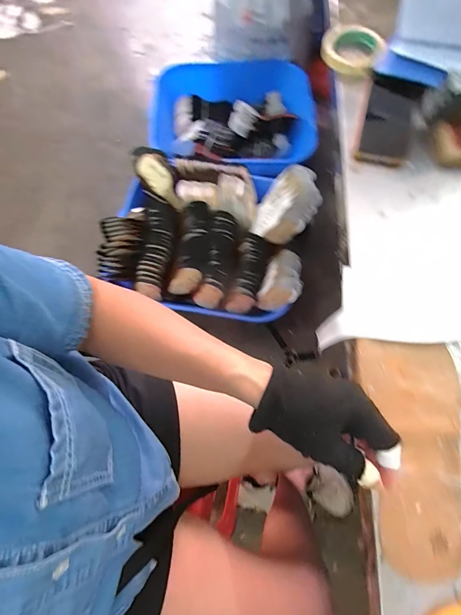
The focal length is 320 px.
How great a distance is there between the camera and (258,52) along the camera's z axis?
1229 mm

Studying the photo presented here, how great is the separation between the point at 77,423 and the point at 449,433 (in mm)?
341

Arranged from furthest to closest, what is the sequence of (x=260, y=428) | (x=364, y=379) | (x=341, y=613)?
(x=341, y=613) → (x=364, y=379) → (x=260, y=428)

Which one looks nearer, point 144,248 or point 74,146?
point 144,248

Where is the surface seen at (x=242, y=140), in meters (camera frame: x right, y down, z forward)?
(0.058, -0.680, 1.311)

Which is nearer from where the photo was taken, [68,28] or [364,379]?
[364,379]

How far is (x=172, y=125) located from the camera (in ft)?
4.509

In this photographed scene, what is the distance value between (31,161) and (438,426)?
1.691 meters

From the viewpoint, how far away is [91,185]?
142.9 cm

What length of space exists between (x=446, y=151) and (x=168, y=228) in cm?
74.2

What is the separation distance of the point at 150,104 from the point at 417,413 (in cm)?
157.1

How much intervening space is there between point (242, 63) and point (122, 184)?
679 mm

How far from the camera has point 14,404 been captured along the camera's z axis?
0.607 ft

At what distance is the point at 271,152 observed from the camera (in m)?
1.292

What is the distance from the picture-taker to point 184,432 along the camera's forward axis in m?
0.436

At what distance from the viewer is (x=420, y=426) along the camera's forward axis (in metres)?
0.314

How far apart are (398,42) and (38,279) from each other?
612 millimetres

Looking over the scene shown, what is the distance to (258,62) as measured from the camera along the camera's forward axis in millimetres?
1254

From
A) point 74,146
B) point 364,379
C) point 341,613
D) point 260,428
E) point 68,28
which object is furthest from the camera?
point 68,28

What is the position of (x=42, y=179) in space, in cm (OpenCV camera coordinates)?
(-77.9, -53.6, 142.4)

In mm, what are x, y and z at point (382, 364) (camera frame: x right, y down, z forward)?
(168, 63, 338)

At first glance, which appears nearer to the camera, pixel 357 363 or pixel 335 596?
pixel 357 363

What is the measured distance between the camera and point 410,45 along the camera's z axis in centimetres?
48.3
